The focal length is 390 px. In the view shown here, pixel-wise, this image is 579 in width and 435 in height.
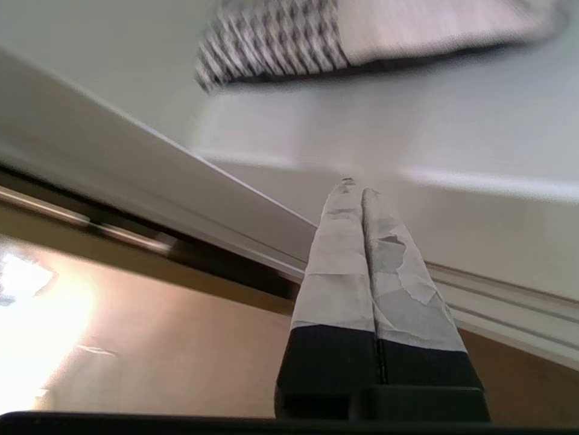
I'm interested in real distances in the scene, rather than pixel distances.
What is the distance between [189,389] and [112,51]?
101.0cm

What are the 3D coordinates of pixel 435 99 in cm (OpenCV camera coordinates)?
(13.6, -11.0, 35.3)

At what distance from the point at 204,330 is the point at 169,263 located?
47.9 cm

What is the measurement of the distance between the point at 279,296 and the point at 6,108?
27.81 inches

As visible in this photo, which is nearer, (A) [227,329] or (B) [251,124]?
(B) [251,124]

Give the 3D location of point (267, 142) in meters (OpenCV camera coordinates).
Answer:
(-0.027, -0.097, 0.508)

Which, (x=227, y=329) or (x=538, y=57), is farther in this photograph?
(x=227, y=329)

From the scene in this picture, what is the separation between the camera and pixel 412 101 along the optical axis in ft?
1.214

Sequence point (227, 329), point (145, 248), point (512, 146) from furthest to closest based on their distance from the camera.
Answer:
point (227, 329) > point (145, 248) > point (512, 146)

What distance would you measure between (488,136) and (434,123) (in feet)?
0.173

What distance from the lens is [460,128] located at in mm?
328

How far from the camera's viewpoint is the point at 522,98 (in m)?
0.297

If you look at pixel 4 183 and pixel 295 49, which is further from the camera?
pixel 4 183

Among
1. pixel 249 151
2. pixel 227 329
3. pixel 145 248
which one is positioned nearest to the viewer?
pixel 249 151

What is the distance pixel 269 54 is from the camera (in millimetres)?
416

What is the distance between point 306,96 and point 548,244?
1.589 feet

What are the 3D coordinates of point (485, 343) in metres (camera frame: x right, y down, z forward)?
(0.383, 0.246, 0.727)

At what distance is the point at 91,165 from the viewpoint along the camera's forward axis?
564 millimetres

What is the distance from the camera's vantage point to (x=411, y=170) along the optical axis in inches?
13.89

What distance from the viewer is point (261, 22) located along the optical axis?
40.2 centimetres

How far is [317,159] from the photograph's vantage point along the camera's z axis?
0.441 m

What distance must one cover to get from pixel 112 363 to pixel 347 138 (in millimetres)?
1500

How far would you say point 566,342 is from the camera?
22.88 inches
